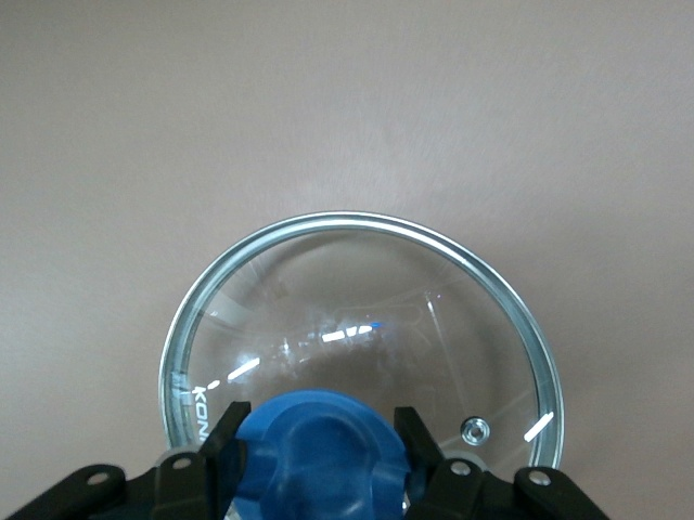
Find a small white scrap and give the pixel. I'd need a view that shows the small white scrap, and this one doesn't.
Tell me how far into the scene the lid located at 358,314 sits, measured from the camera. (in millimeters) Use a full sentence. The estimated depth of the lid located at 358,314 from the camera is 210 millimeters.
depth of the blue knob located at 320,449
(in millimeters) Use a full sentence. In this image, the depth of the blue knob located at 320,449 is roughly 132 millimeters.
